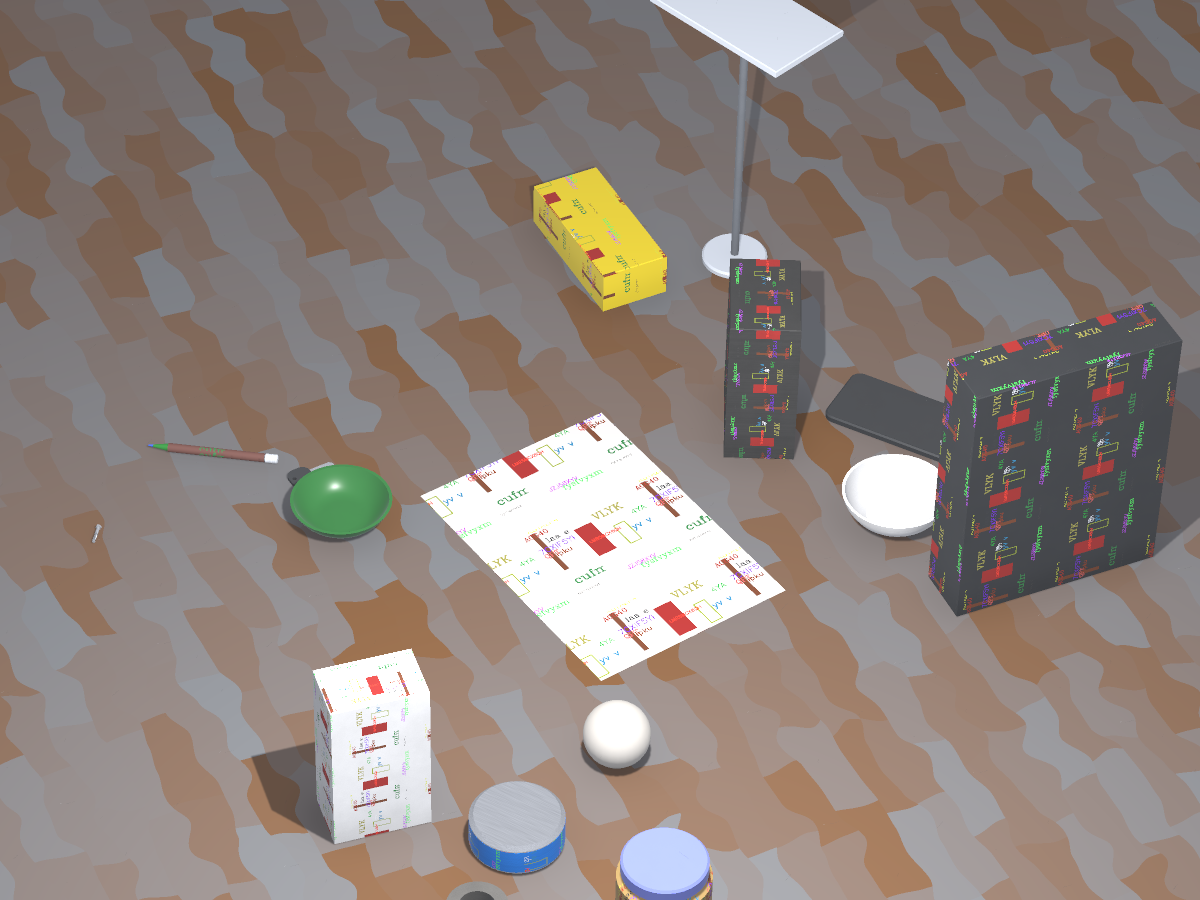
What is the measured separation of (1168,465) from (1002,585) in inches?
10.25

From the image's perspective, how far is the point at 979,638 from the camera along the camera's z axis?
4286 mm

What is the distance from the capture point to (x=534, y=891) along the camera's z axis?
404.7 cm

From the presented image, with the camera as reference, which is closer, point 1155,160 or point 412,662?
point 412,662

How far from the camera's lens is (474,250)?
15.354ft

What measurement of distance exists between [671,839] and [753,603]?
1.512 ft

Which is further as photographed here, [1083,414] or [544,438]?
[544,438]

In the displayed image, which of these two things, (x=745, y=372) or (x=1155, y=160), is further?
(x=1155, y=160)

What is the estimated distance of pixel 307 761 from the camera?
4.156m

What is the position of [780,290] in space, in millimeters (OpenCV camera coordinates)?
(170, -150, 4391)

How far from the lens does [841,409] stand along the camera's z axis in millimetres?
4502

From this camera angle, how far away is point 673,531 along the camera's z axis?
4.383m

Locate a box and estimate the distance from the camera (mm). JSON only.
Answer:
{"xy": [1053, 457], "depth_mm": 4216}

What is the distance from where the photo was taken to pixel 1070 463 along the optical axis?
13.883ft

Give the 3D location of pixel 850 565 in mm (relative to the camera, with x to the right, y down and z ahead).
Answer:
(234, 108, 4354)

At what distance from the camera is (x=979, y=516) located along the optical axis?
13.866 ft

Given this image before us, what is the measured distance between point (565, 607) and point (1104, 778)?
52.6cm

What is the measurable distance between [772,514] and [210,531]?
0.530 m
